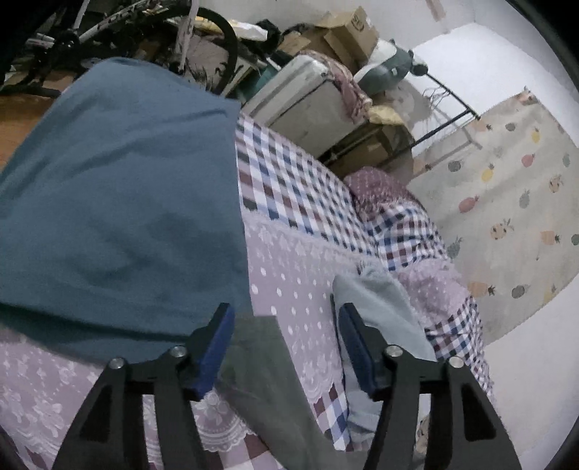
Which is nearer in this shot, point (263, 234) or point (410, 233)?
point (263, 234)

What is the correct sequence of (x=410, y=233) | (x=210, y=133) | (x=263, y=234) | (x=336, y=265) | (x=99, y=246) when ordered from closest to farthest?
(x=99, y=246), (x=210, y=133), (x=263, y=234), (x=336, y=265), (x=410, y=233)

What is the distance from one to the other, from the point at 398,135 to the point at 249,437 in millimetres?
1393

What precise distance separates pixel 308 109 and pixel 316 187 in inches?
21.13

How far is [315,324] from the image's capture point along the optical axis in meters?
0.291

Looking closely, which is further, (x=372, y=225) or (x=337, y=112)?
(x=337, y=112)

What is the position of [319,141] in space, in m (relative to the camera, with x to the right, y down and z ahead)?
(0.173, -0.558, 1.036)

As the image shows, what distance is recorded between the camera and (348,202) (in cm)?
71.5

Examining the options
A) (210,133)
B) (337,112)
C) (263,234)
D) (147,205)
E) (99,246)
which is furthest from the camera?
(337,112)

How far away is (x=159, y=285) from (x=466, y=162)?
153.2 cm

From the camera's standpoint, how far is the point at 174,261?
0.476 ft

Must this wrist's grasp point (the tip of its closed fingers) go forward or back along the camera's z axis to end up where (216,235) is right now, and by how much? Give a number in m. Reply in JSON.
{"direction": "forward", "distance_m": 0.049}

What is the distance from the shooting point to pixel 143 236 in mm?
131

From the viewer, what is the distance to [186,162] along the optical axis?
0.185 meters

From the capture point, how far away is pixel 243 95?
43.05 inches

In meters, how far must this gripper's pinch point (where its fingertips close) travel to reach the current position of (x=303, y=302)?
0.166

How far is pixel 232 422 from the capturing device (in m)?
0.126

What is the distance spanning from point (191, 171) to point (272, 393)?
203 millimetres

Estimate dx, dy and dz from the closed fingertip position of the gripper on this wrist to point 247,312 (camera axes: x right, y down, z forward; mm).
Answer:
(-31, 16, 45)

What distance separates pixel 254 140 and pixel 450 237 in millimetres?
1177

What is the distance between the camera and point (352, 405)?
240mm

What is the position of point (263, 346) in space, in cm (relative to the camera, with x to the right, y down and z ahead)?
(-1.7, 7.5, 16.1)

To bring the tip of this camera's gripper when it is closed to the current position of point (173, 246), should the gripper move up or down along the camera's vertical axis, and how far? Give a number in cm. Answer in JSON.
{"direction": "up", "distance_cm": 3.8}

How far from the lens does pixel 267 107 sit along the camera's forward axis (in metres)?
0.889

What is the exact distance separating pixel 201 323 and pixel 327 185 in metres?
0.571

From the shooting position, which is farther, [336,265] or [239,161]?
[336,265]

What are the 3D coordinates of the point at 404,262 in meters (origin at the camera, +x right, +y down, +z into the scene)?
(0.407, 0.040, 0.682)
